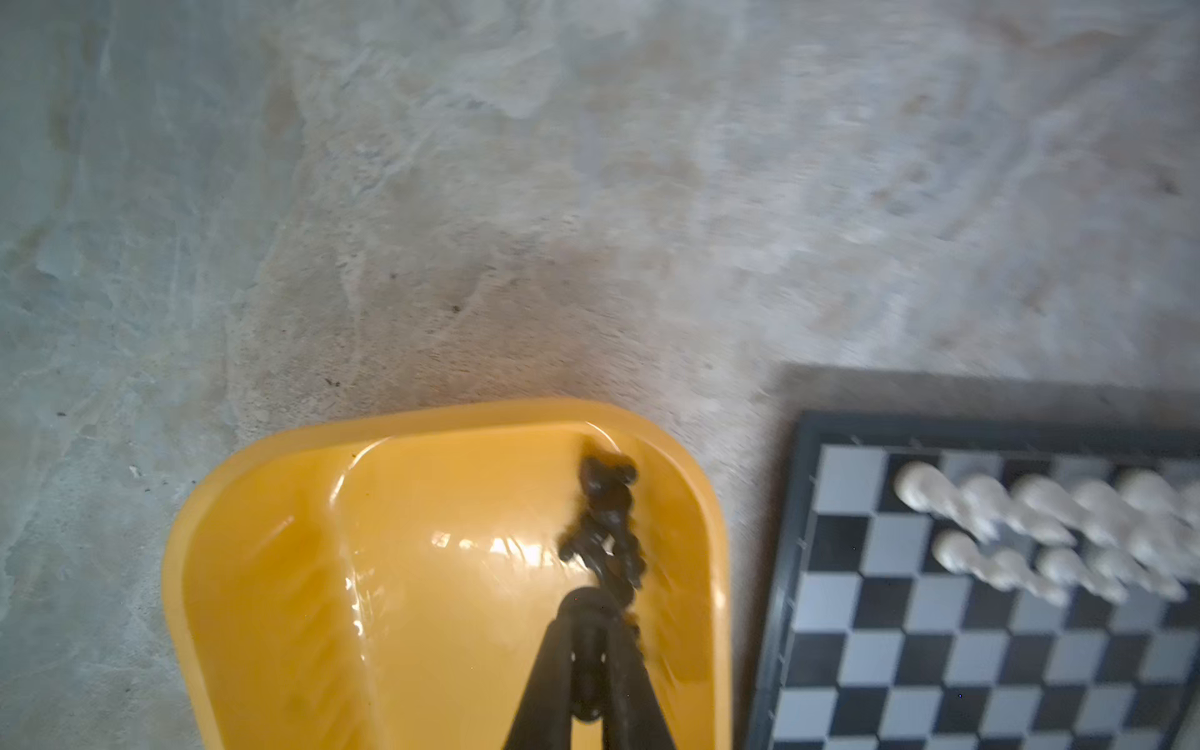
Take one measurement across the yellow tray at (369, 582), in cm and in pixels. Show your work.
Actual size ≈ 15.8 cm
Edges: (163, 574), (727, 574)
Size in the image = 727 - 163 = 564 px
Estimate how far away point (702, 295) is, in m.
0.179
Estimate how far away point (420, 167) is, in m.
0.160
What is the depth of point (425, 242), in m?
0.165
